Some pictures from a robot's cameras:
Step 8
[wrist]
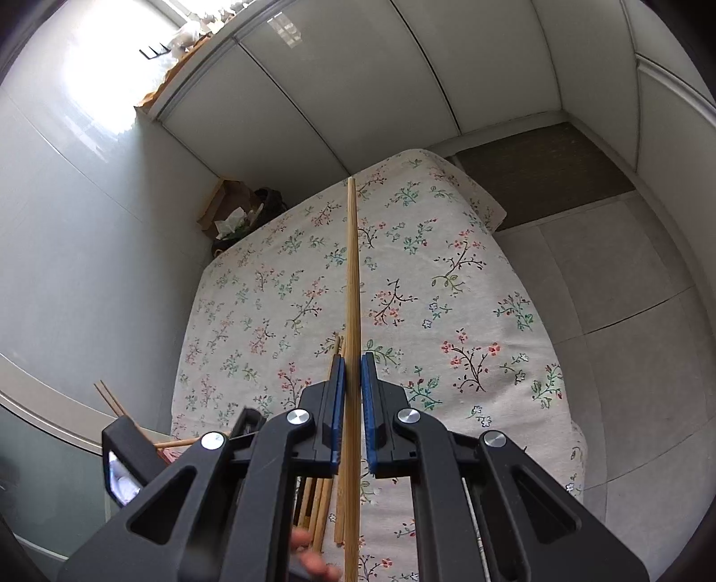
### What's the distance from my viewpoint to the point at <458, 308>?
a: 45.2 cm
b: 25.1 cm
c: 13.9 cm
b

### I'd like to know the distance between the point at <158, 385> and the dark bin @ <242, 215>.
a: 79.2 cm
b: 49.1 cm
b

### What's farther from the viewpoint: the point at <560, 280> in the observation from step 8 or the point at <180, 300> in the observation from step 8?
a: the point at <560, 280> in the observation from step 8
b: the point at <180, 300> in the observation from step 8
b

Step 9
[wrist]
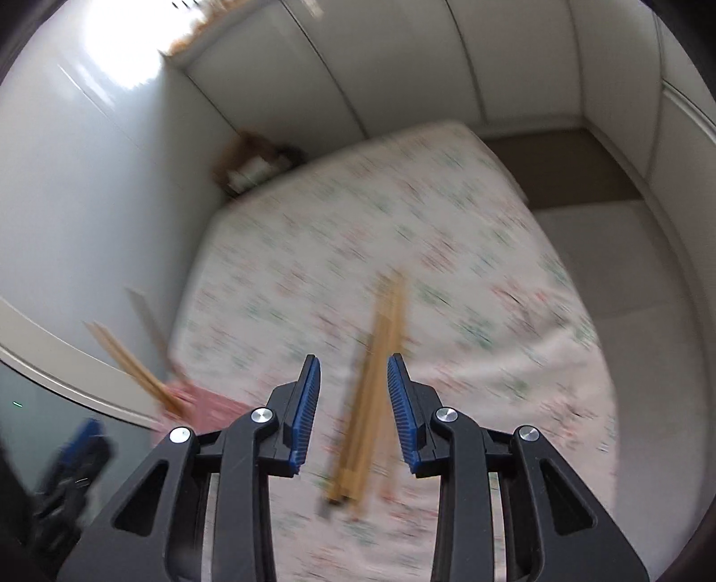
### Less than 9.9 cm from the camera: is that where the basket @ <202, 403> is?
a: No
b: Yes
a

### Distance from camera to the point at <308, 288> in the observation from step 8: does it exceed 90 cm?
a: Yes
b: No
b

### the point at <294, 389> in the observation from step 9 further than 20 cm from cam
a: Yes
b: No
b

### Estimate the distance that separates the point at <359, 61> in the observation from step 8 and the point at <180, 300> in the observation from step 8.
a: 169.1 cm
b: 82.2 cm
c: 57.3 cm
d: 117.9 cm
b

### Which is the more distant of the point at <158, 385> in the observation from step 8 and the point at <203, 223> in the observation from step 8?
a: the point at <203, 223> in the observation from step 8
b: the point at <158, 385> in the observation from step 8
a

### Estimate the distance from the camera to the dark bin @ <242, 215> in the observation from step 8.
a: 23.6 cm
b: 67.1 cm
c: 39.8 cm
b

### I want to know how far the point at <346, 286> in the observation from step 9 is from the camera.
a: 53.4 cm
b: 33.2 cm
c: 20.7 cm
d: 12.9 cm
b

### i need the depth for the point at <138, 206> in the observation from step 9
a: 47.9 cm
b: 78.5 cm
a

